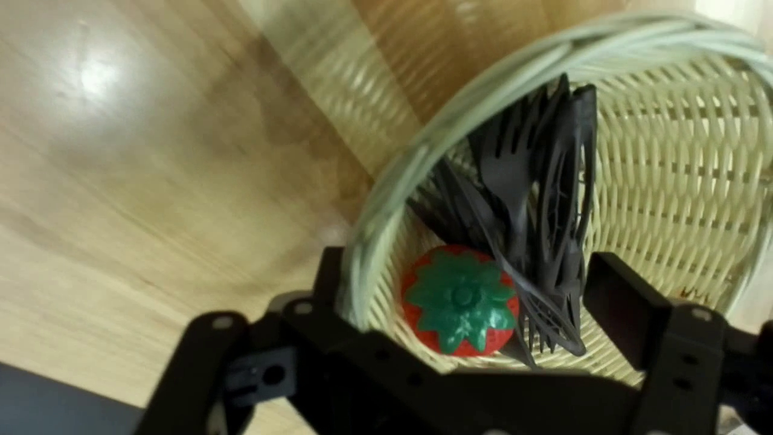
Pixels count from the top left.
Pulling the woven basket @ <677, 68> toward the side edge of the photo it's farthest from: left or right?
Left
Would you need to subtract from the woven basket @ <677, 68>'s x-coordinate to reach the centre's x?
Yes
